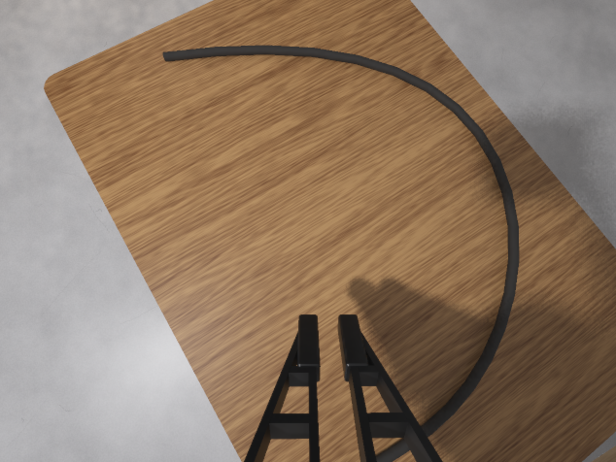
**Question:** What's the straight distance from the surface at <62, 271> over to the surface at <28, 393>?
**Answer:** Just about 7.1 cm.

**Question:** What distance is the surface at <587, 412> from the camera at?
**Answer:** Roughly 16.7 cm.

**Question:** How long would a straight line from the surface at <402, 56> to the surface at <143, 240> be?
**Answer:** My estimate is 22.9 cm.

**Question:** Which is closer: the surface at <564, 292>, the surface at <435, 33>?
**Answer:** It looks like the surface at <564, 292> is nearer.

